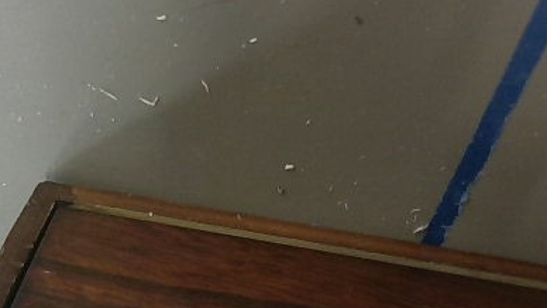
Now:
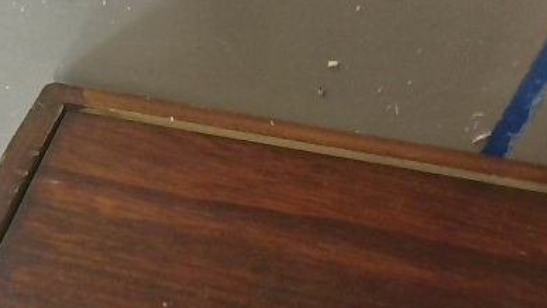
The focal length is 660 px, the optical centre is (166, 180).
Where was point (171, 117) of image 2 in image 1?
[150, 212]
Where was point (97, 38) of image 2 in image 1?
[85, 144]
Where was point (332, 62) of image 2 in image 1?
[288, 166]
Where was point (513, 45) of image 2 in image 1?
[440, 153]
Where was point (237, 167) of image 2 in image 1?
[208, 257]
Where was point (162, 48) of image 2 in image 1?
[142, 153]
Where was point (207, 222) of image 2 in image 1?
out of view
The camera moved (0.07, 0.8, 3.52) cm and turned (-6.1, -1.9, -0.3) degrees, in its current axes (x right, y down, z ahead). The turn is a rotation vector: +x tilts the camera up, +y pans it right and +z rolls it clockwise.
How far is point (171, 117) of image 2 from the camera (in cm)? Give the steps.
Match in image 1: (150, 212)
Lens distortion: small
Without the rotation = (150, 212) rotated by (6.1, 1.9, 0.3) degrees = (172, 142)
Disparity in y = 142 - 117 = 25 px
Pixels from centre = 142 - 180 = -38 px
Depth = (focal length × move down - pixels from centre × move ahead) / disparity = (660 × 0.8 - (-38) × 3.52) / 25 = (528 - (-133.76)) / 25 = 661.76 / 25 = 26.5 cm
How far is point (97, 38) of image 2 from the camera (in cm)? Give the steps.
Match in image 1: (85, 144)
Lens distortion: small
Without the rotation = (85, 144) rotated by (6.1, 1.9, 0.3) degrees = (107, 73)
Disparity in y = 73 - 38 = 35 px
Pixels from centre = 73 - 180 = -107 px
Depth = (focal length × move down - pixels from centre × move ahead) / disparity = (660 × 0.8 - (-107) × 3.52) / 35 = (528 - (-376.64)) / 35 = 904.64 / 35 = 25.8 cm
